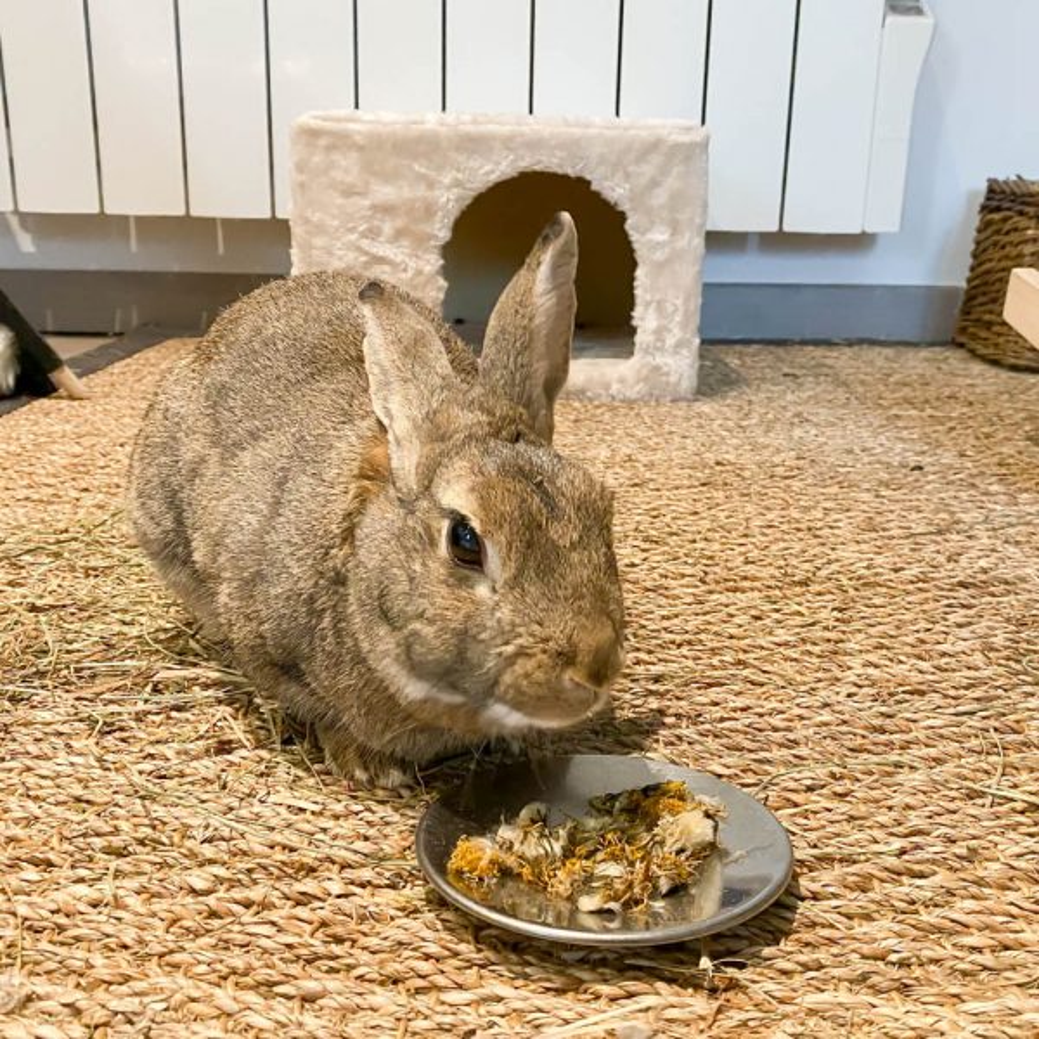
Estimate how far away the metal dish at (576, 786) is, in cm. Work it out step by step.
Opposite edges: (415, 850), (792, 850)
Real size ≈ 12.8 cm
Size in the image = 792 − 415 = 377 px
Focal length ≈ 1360 px
Distance from the camera = focal length × real size / size in the image = 1360 × 12.8 / 377 = 46.2 cm
